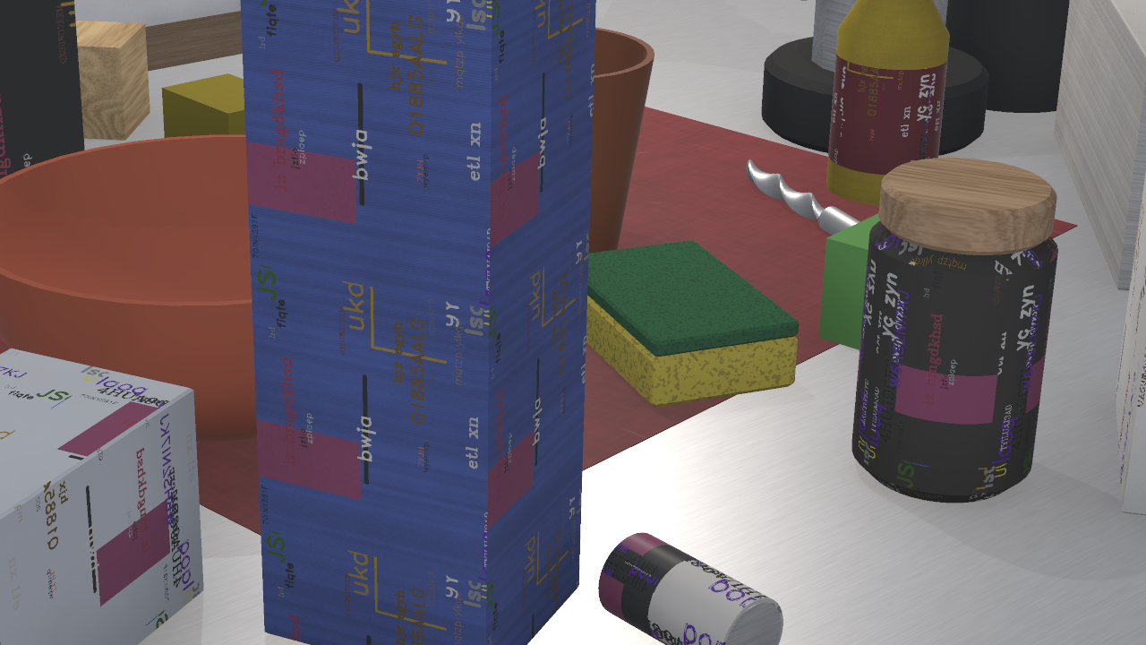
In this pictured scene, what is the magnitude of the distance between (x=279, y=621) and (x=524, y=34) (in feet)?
0.62

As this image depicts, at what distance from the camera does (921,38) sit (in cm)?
93.5

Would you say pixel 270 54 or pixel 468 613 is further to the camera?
pixel 468 613

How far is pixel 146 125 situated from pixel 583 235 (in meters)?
0.52

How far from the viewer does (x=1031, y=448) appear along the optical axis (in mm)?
696

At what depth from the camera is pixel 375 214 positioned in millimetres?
538

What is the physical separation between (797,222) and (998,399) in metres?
0.28

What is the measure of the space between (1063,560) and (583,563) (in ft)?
0.50

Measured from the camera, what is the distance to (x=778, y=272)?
88.0 centimetres

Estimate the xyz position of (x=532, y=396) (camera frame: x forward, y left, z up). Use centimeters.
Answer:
(57.1, 1.1, -2.0)

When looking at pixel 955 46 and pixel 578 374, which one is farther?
pixel 955 46

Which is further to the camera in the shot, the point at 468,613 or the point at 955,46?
the point at 955,46

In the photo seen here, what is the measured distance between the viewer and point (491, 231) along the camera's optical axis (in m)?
0.53

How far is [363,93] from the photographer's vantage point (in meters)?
0.53

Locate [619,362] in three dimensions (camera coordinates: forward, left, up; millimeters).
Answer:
(774, -17, -15)

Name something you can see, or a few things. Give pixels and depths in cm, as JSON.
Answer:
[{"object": "jar", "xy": [954, 328], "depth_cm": 66.1}, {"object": "sponge", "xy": [686, 325], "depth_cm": 75.6}]

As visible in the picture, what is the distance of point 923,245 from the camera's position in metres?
0.66

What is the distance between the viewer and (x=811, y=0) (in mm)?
1319
